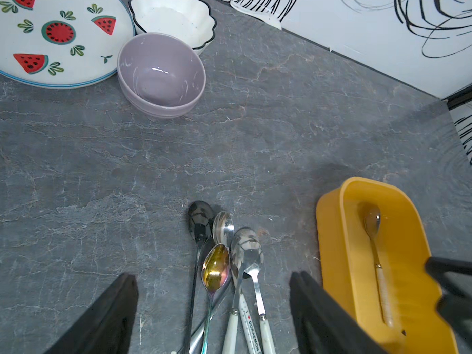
remaining gripper advance to the silver spoon at (245,236) (millimeters) = 173
the silver spoon at (245,236) lateral side vs the fingertips = right
the black spoon at (199,212) left or right of hand = left
TCP to the black spoon at (199,212) along tool axis (millimeters) = 176
